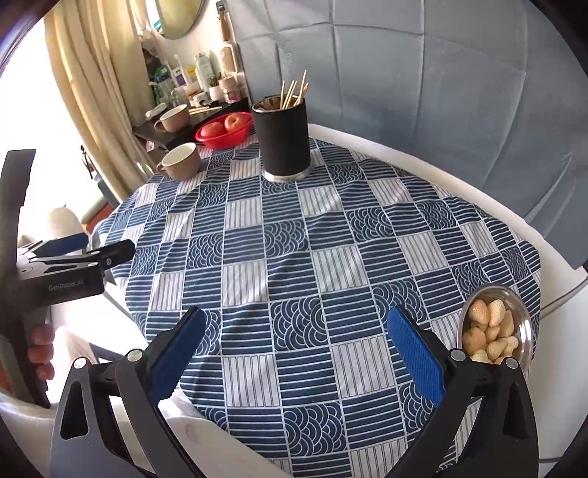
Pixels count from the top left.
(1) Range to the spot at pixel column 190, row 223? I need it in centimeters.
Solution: It's 43.4 cm away.
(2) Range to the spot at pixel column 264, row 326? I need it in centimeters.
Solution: It's 29.8 cm away.
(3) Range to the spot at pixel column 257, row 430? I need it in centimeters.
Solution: It's 21.2 cm away.
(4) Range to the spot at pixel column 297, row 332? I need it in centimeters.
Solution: It's 28.8 cm away.
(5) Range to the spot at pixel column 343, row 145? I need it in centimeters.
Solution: It's 53.7 cm away.
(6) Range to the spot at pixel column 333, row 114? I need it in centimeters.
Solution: It's 54.0 cm away.
